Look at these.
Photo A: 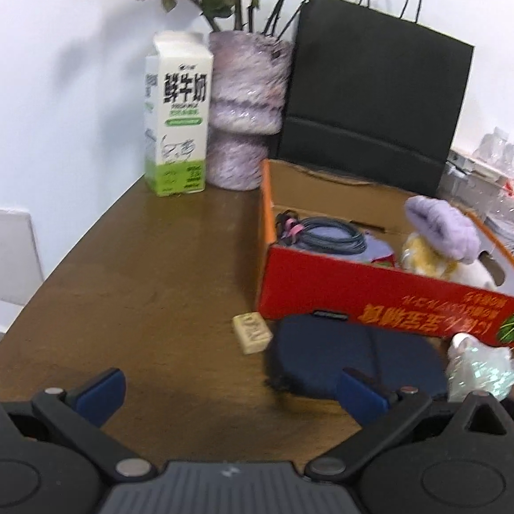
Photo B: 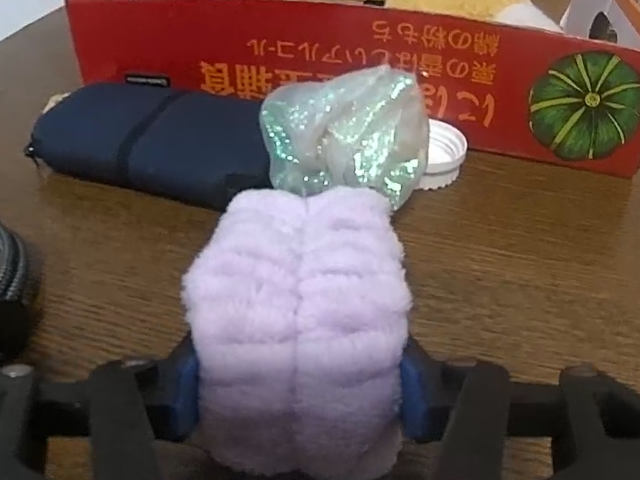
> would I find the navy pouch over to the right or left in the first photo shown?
right
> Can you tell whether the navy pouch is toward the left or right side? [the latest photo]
left
